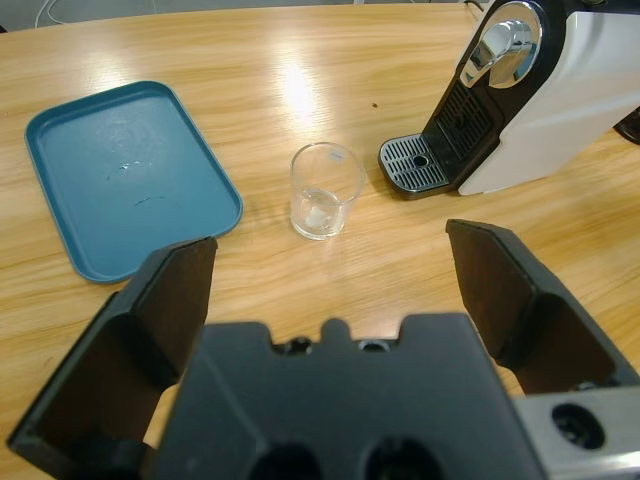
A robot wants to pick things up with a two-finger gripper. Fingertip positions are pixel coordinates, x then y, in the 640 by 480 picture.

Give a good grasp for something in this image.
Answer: [[282, 177], [366, 200]]

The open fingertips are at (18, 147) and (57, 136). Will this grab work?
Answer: No

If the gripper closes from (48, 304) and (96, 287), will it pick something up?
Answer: No

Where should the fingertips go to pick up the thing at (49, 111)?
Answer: [[192, 149], [214, 142]]

